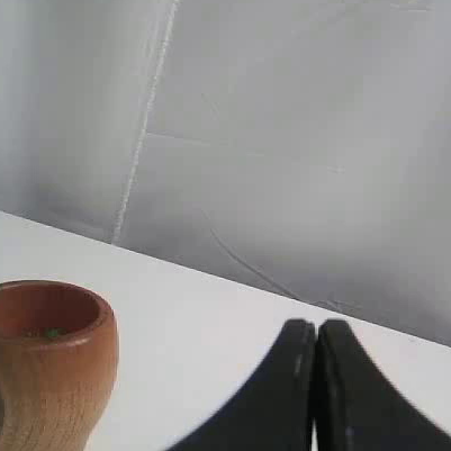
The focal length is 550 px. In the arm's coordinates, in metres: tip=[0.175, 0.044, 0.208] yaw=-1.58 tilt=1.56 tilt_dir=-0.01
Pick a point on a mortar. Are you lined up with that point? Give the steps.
Mortar: pixel (32, 379)
Where the gripper would land if it went straight down: below the picture
Gap right in the picture ≈ -0.118 m
Gap up in the picture ≈ 0.165 m
Picture right, in the arm's axes = (cos(yaw), sin(yaw)) = (cos(-1.58), sin(-1.58)) = (-0.009, -1.000)
Picture up, in the arm's axes = (-sin(yaw), cos(yaw)) = (1.000, -0.009)
Move = gap right · picture right + gap up · picture up = -0.118 · (-0.009, -1.000) + 0.165 · (1.000, -0.009) = (0.166, 0.117) m
New position = tip + move = (0.175, 0.044) + (0.166, 0.117) = (0.341, 0.161) m
Length of the move = √(0.166² + 0.117²) = 0.203 m
Lined up (within 0.02 m)? 0.203 ≥ 0.02, so no
